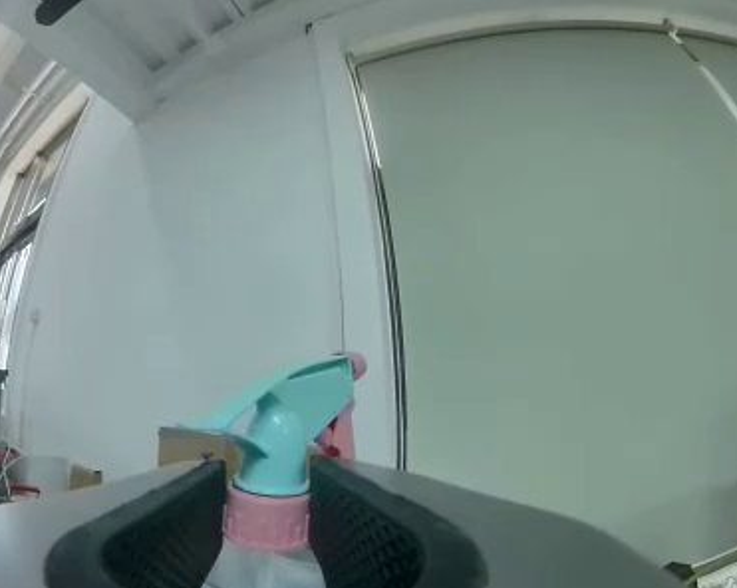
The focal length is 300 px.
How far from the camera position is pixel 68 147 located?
165.8 centimetres

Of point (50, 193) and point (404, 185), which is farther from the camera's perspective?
point (50, 193)

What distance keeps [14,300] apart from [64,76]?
3.128 m

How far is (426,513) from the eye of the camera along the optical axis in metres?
0.071

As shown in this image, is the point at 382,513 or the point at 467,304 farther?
the point at 467,304

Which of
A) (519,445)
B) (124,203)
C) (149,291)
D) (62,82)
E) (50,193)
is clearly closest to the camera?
(519,445)

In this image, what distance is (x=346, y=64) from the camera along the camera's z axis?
3.452 feet

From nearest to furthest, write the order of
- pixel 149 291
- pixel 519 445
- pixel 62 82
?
pixel 519 445 → pixel 149 291 → pixel 62 82

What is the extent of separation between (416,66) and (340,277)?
1116 mm

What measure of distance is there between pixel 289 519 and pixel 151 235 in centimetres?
131.5

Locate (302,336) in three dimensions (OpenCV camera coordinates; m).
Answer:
(-0.170, 0.114, 0.775)

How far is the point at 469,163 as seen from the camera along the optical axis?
1045 mm

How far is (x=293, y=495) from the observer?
0.305 ft

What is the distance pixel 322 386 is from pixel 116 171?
195.6 centimetres

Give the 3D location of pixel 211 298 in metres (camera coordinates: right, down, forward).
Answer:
(-0.499, 0.013, 0.866)

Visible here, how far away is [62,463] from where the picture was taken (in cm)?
70.4

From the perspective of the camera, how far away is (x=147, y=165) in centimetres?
117.1

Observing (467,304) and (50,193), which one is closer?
(467,304)

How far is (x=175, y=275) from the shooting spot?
0.926 metres

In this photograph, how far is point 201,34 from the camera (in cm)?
112.3

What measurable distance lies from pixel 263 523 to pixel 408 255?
0.946 meters

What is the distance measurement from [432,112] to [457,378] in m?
0.987

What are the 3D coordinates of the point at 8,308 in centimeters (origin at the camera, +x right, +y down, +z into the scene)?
(-383.2, 11.9, 171.1)
